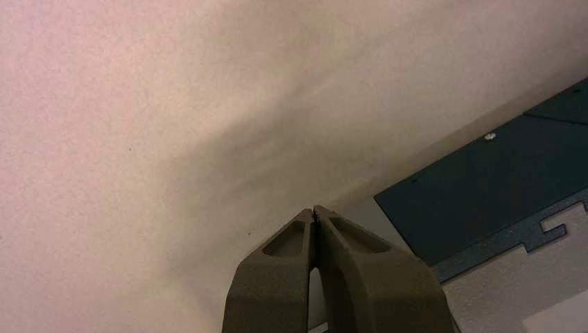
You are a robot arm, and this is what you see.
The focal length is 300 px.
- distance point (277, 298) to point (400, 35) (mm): 153
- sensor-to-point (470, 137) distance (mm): 183
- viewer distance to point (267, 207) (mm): 194
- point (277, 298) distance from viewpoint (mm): 71
